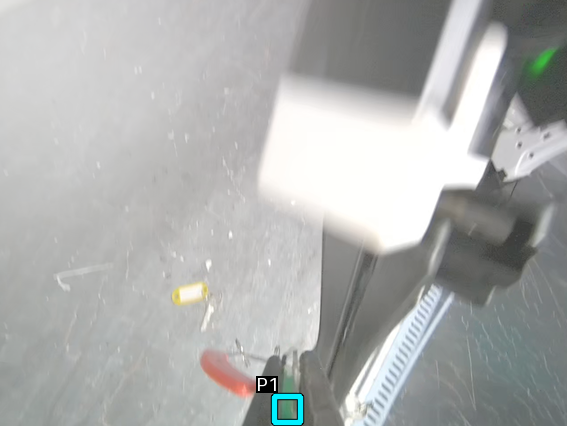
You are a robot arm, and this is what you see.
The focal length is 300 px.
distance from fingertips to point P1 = 1.8cm
